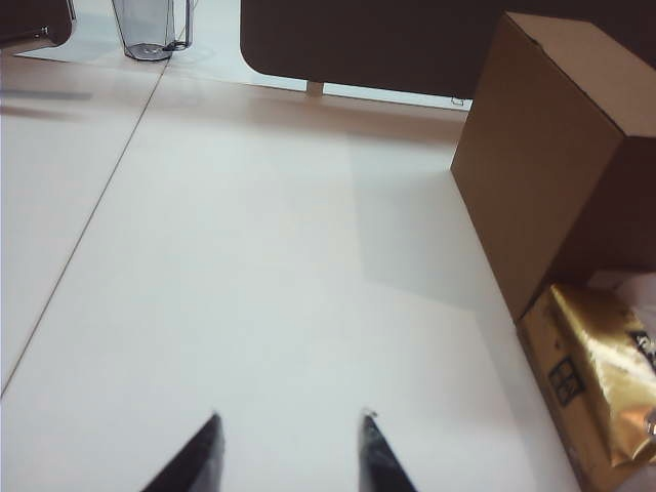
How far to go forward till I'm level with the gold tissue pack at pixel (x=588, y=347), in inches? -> 6.6 in.
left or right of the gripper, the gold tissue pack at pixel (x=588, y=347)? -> Right.
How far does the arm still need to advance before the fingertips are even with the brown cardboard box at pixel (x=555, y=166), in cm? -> 26.1 cm.
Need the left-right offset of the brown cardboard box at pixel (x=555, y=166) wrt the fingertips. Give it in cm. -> Right by 16.5 cm.
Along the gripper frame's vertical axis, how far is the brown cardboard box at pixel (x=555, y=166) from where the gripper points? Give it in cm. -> Down by 3.4 cm.
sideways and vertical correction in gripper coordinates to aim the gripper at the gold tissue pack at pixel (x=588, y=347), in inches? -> Right by 6.6 in, down by 4.8 in.
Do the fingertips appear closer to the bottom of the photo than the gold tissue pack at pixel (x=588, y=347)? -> Yes.
